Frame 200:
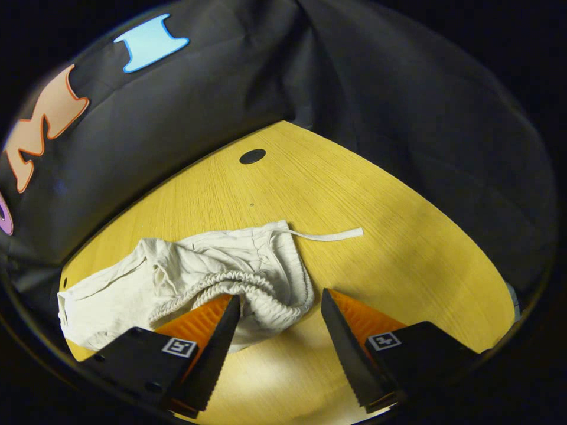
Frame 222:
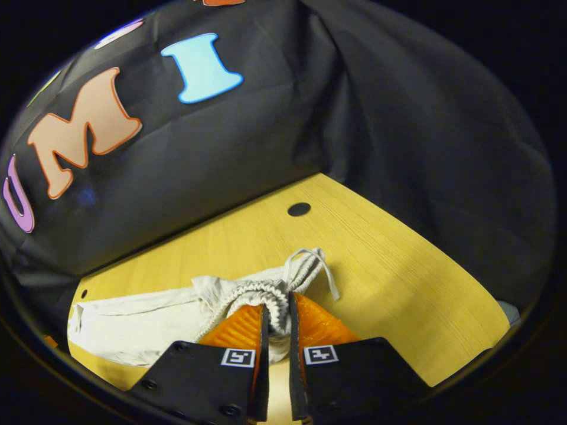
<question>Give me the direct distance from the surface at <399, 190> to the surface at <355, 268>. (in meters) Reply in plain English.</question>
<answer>I'd say 0.422 meters.</answer>
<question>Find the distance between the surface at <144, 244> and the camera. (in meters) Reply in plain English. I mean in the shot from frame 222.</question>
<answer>Its depth is about 0.437 meters.</answer>
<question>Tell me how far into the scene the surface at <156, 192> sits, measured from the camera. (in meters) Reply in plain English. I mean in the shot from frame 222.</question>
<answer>Around 0.384 meters.</answer>
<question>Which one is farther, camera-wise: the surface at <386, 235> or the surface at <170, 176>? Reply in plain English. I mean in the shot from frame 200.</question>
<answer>I think the surface at <170, 176>.</answer>
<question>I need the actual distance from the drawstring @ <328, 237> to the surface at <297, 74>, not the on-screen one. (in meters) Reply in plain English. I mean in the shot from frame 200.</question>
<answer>Just about 0.423 meters.</answer>
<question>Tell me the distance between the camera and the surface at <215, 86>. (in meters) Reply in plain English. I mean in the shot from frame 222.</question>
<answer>About 0.315 meters.</answer>
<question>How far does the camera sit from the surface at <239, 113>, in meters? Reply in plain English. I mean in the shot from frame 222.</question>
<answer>It's roughly 0.368 meters from the lens.</answer>
